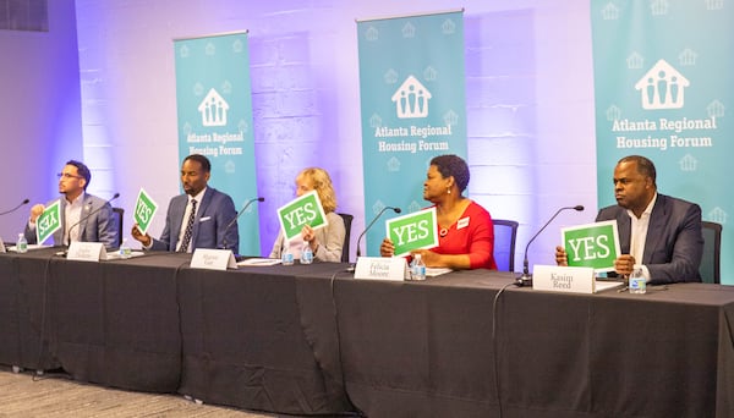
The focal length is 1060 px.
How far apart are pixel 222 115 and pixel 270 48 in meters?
0.56

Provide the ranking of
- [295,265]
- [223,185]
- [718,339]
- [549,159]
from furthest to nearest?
[223,185] → [549,159] → [295,265] → [718,339]

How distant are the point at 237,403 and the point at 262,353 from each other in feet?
0.97

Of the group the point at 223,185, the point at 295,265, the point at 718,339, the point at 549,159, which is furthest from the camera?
the point at 223,185

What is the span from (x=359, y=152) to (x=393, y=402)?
107 inches

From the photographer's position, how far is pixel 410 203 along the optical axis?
5.87 meters

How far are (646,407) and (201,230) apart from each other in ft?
9.44

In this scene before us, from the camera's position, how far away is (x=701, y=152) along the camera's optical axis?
15.9ft

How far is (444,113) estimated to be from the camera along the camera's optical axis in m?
5.66

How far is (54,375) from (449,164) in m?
2.30

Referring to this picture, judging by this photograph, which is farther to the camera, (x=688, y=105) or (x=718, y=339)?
(x=688, y=105)

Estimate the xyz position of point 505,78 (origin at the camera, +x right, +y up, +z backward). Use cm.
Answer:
(76, 71, -579)

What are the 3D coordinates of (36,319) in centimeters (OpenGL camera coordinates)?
(-162, -54, -520)

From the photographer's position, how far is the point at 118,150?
767cm

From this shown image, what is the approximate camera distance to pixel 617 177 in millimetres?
4004

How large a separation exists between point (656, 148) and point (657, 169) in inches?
3.9

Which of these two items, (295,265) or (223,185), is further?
(223,185)

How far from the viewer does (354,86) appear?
642 centimetres

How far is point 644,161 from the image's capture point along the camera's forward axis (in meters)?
4.00

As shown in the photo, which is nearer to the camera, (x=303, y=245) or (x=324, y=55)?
(x=303, y=245)

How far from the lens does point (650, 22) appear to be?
489 centimetres

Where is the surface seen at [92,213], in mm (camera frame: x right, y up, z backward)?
(-1448, -23, -5598)

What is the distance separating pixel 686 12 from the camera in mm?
4809
